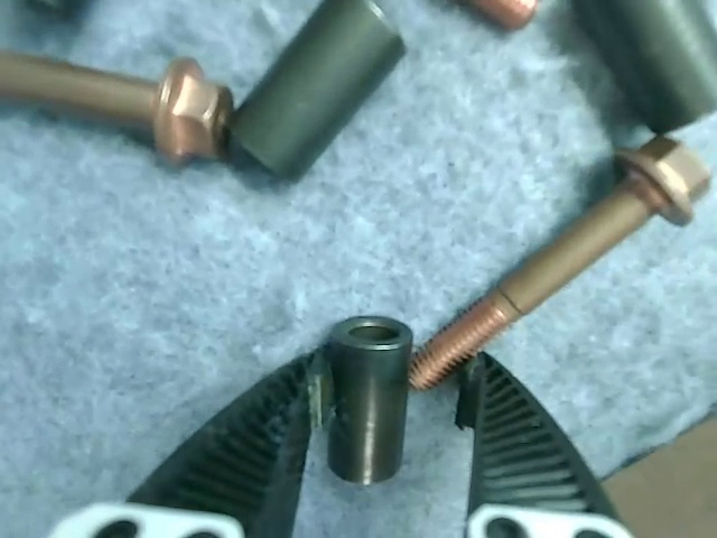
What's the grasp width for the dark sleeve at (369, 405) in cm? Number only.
1.6
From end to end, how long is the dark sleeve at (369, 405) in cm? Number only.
3.7
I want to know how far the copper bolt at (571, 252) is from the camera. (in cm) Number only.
10.9
